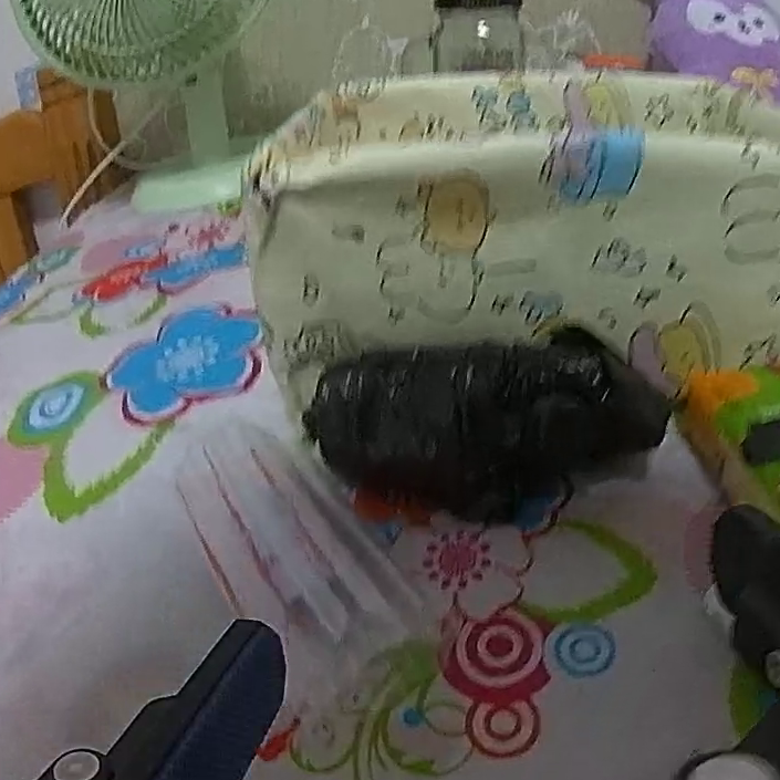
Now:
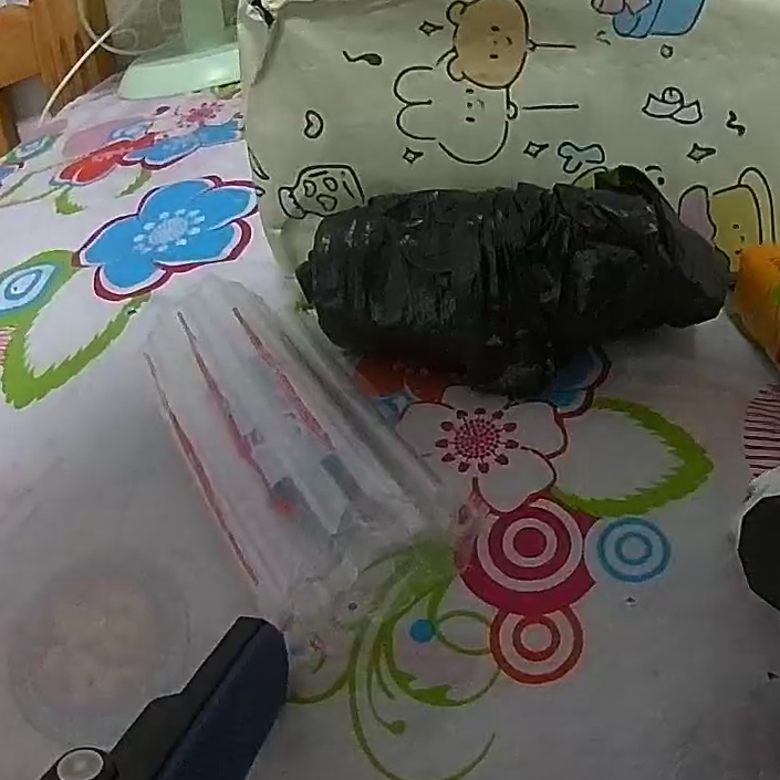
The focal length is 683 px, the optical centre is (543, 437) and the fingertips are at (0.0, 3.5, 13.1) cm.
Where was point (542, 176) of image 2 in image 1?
[506, 330]
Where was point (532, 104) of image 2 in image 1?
[495, 266]
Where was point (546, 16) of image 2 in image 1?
[502, 190]
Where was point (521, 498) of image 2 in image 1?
[493, 609]
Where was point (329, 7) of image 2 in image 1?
[318, 192]
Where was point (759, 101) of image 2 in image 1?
[695, 247]
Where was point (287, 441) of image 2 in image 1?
[298, 564]
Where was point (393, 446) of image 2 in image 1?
[386, 567]
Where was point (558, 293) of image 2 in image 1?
[519, 437]
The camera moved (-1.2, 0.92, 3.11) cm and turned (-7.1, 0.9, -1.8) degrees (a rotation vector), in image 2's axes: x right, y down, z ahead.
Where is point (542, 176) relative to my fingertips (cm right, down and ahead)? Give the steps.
In image 1: (506, 330)
Lens distortion: too large to triangulate
Estimated depth ≈ 16.9 cm
Right of the camera ≈ 0.0 cm
Down from the camera ≈ -6.8 cm
Offset = (right, down, depth) - fingertips = (0.0, -6.8, 16.9) - (0.0, 3.5, 13.1) = (0.0, -10.3, 3.8) cm
Between the fingers? no
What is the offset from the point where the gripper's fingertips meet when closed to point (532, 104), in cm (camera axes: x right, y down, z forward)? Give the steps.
In image 1: (495, 266)
Lens distortion: too large to triangulate
Estimated depth ≈ 15.4 cm
Right of the camera ≈ -0.3 cm
Down from the camera ≈ -8.2 cm
Offset = (right, down, depth) - fingertips = (-0.3, -8.2, 15.4) - (0.0, 3.5, 13.1) = (-0.3, -11.7, 2.3) cm
Between the fingers? no
